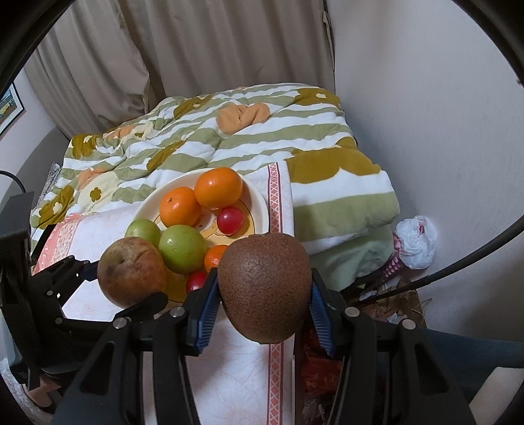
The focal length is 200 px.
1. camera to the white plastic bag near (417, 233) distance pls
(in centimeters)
Around 45.8 cm.
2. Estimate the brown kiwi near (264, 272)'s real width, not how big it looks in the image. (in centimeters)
Around 4.7 cm across.
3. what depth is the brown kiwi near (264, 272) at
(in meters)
0.092 m.
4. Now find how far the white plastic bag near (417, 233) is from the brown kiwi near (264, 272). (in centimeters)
58.1 cm
